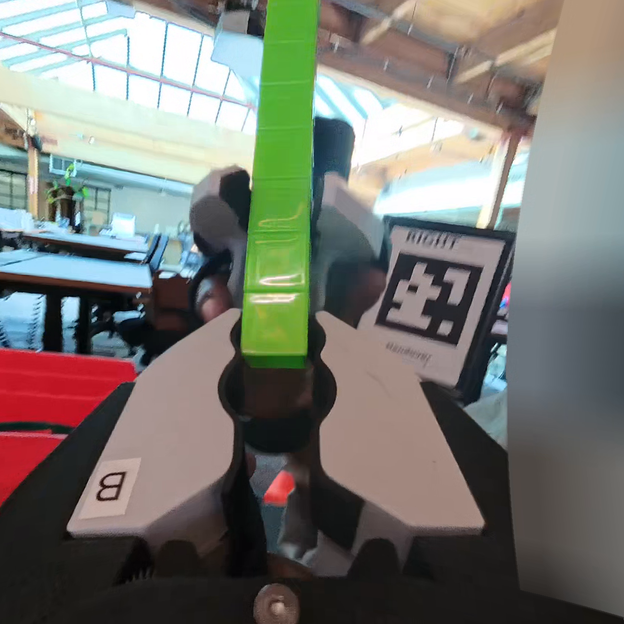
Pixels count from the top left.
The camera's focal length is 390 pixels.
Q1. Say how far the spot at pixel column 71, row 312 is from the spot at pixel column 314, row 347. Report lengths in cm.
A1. around 465.0 centimetres

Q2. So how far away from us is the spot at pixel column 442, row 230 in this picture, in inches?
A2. around 29.6 inches

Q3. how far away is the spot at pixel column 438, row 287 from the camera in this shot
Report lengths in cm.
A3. around 72.6 centimetres

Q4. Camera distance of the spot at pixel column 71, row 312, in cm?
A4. around 397.5 centimetres

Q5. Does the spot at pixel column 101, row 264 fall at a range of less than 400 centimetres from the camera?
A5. yes

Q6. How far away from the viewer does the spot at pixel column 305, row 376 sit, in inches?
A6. around 7.1 inches

